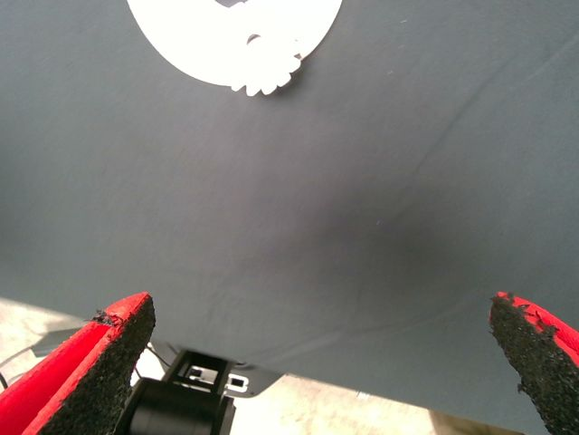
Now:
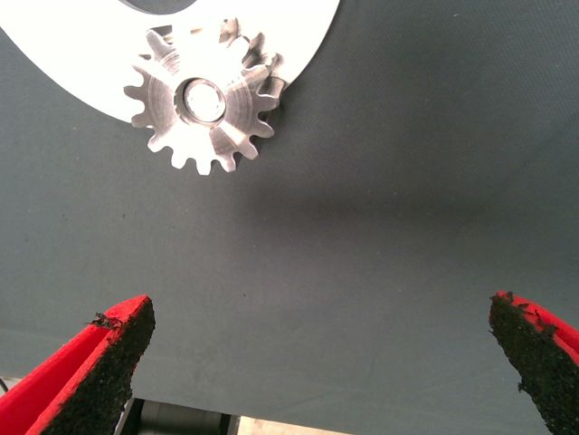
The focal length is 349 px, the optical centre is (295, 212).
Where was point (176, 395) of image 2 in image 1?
[190, 336]
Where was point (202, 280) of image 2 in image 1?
[229, 210]
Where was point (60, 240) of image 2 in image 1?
[127, 173]
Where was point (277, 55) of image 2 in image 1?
[299, 36]
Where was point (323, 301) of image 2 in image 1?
[320, 232]
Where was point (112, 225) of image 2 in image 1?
[170, 160]
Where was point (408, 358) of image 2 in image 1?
[387, 291]
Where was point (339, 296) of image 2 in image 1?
[333, 228]
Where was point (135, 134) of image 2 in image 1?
[200, 89]
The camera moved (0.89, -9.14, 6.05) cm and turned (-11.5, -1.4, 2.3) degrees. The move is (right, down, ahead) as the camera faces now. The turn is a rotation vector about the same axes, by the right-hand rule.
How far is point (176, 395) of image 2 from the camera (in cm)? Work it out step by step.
Same point in image 1: (190, 336)
Lens distortion: small
Corrected for the turn = (190, 336) rotated by (11.5, 1.4, -2.3) degrees = (208, 265)
Shift in y = 265 − 395 = -130 px
Pixels from centre = 265 − 212 = 53 px
Depth = (focal length × move down − pixels from centre × move ahead) ÷ shift = (349 × (-9.14) − 53 × 6.05) ÷ (-130) = (-3189.86 − 320.65) ÷ (-130) = -3510.51 ÷ (-130) = 27.0 cm
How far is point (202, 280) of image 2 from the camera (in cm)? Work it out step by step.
Same point in image 1: (229, 210)
Lens distortion: small
Corrected for the turn = (229, 210) rotated by (11.5, 1.4, -2.3) degrees = (235, 142)
Shift in y = 142 − 280 = -138 px
Pixels from centre = 142 − 212 = -70 px
Depth = (focal length × move down − pixels from centre × move ahead) ÷ shift = (349 × (-9.14) − (-70) × 6.05) ÷ (-138) = (-3189.86 − (-423.5)) ÷ (-138) = -2766.36 ÷ (-138) = 20.0 cm
